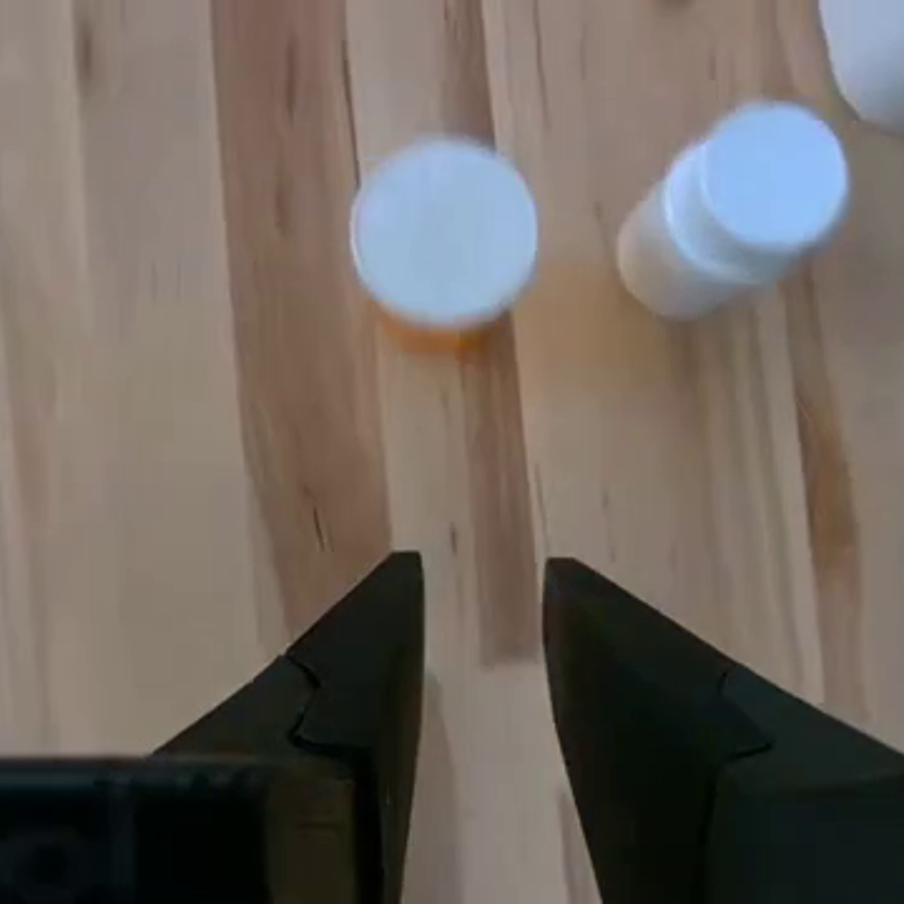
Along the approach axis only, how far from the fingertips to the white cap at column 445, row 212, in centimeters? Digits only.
10.4
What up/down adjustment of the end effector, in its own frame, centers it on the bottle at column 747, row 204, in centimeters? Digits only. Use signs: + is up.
4.7
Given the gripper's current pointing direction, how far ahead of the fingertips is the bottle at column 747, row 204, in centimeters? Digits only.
10.3
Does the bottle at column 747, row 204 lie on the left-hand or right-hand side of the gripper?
right
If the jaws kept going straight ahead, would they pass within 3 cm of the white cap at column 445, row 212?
No
